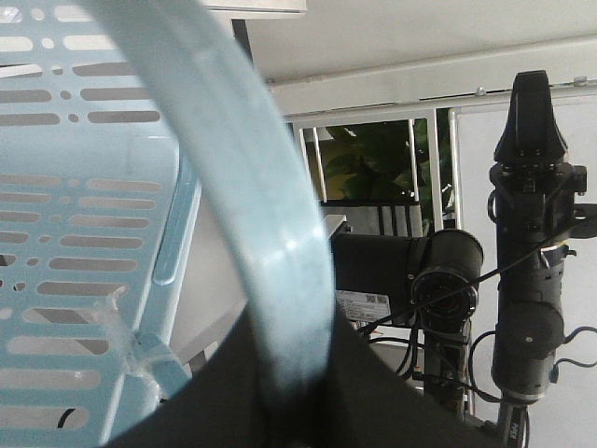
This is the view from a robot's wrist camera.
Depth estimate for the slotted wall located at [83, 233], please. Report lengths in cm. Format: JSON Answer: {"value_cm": 30.1}
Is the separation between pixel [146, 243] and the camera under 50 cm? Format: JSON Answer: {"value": true}
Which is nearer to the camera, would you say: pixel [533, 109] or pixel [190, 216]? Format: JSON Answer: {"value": "pixel [190, 216]"}
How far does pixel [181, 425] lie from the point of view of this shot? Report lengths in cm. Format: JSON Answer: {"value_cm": 7.0}
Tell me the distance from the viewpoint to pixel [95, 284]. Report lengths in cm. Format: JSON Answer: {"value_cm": 27.8}
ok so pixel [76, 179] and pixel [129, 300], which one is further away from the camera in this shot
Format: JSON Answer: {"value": "pixel [76, 179]"}
